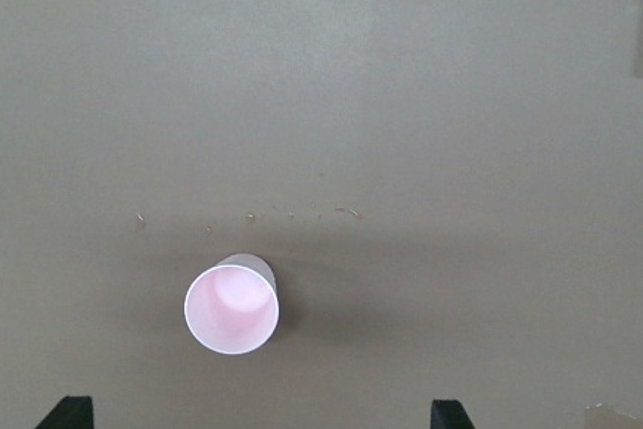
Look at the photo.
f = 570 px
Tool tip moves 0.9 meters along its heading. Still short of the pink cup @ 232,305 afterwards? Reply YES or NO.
NO
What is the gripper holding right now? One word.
Nothing
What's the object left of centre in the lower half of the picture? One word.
Cup
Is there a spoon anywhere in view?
No, no spoon visible.
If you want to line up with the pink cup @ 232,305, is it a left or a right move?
left
